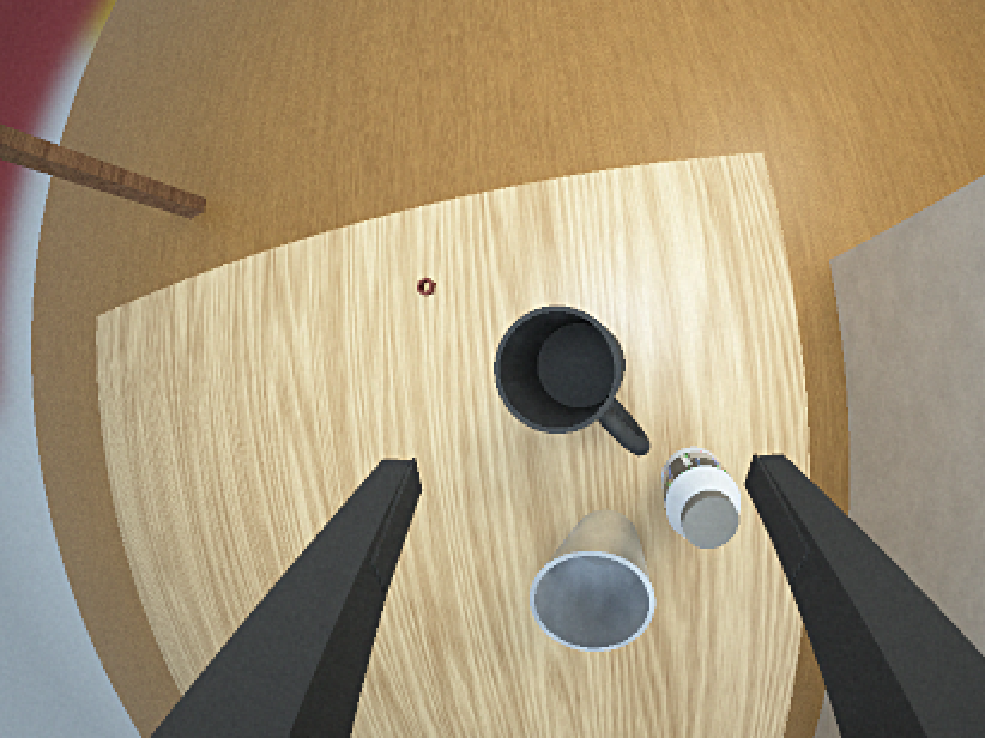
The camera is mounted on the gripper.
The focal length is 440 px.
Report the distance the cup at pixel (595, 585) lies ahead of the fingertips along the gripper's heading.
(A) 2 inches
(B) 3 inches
B
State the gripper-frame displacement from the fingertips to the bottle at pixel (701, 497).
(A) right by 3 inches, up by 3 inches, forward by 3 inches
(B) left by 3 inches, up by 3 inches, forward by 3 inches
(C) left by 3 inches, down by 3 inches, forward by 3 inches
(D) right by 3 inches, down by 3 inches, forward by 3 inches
D
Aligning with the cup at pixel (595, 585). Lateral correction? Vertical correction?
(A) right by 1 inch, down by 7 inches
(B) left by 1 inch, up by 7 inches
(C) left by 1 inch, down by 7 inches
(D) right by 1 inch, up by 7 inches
A
